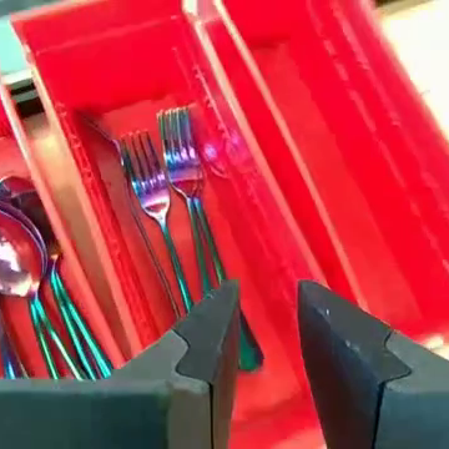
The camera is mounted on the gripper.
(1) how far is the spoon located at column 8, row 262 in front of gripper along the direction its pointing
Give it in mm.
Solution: 151 millimetres.
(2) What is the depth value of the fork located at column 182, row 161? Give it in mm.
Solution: 324 millimetres.
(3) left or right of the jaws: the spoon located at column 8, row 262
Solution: Left.
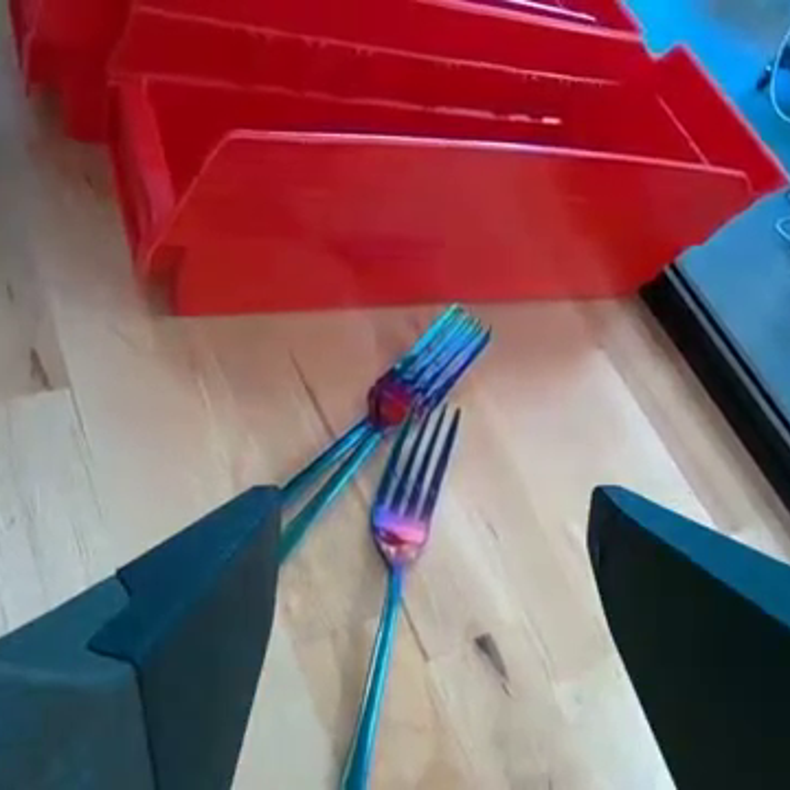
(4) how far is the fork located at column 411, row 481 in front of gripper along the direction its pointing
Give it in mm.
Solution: 152 millimetres.
